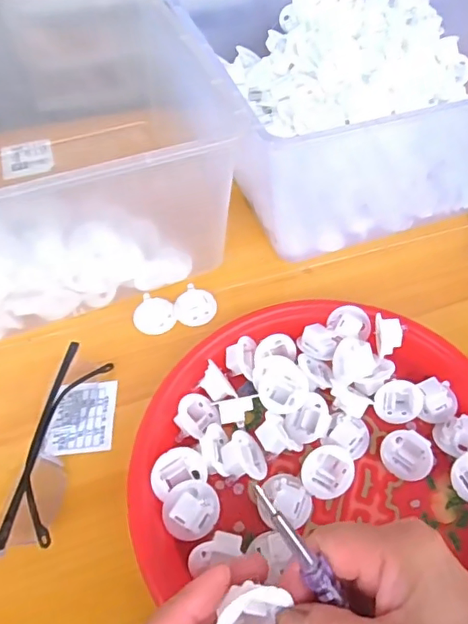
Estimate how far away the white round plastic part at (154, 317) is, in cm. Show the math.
Endpoints: (132, 318), (177, 318)
Actual size ≈ 3.5 cm
Apparent size = 177 − 132 = 45 px
Focal length ≈ 520 px
Distance = focal length × actual size / apparent size = 520 × 3.5 / 45 = 40.4 cm
